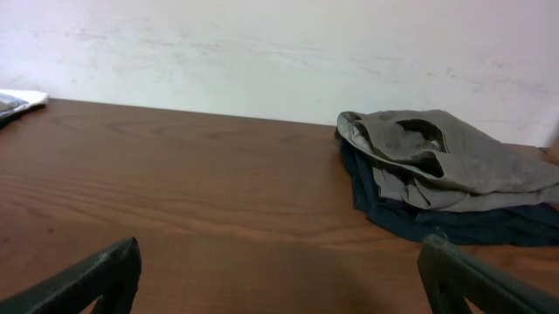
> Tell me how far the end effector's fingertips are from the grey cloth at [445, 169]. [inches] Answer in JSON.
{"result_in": 11.1}
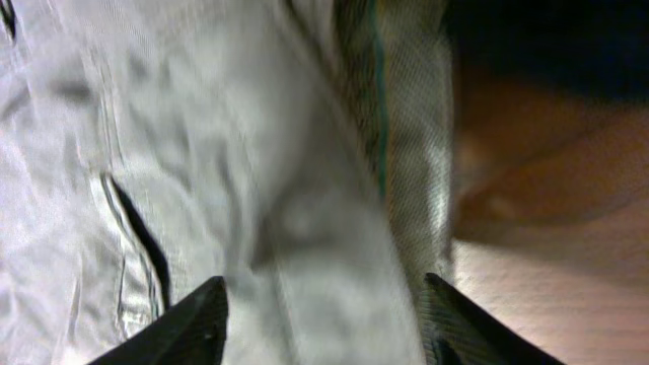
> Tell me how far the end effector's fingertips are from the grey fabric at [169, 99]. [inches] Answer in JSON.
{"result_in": 4.3}
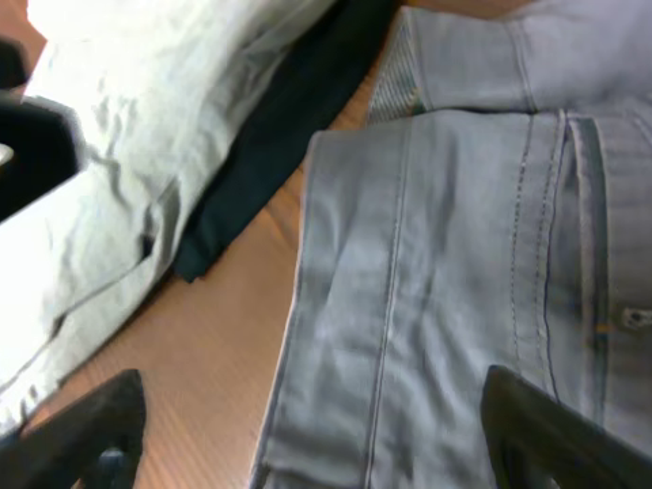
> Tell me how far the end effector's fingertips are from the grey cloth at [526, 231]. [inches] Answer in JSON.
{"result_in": 3.5}
